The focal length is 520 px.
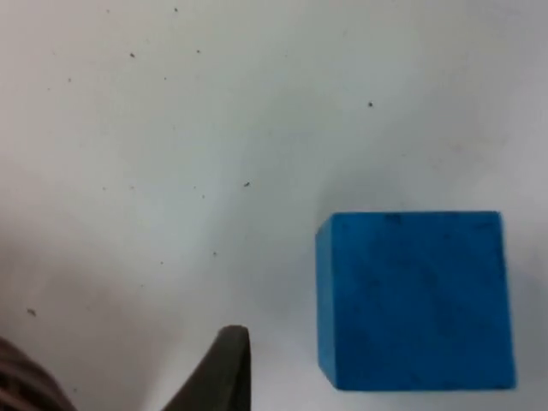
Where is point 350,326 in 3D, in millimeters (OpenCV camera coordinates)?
(21, 29, 144)

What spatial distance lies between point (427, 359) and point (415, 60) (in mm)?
125

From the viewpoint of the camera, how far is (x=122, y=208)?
19.7 cm

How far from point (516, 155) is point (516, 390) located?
0.291 ft

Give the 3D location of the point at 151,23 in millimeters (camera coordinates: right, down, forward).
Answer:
(-49, -79, 211)

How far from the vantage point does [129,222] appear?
0.644ft

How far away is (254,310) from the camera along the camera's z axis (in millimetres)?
192

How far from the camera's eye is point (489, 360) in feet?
0.47

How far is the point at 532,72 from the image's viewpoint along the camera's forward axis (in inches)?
8.39

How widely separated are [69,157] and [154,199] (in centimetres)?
3.6

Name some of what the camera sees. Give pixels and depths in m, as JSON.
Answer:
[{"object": "blue cube", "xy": [415, 300], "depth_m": 0.146}]

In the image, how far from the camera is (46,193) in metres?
0.20

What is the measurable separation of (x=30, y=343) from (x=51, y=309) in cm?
1.4

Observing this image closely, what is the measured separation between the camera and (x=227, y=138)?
20.3cm

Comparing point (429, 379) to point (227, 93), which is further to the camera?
point (227, 93)

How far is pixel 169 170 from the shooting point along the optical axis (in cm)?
20.0

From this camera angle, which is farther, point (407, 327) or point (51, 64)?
point (51, 64)

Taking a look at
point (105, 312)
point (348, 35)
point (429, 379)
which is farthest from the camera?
point (348, 35)
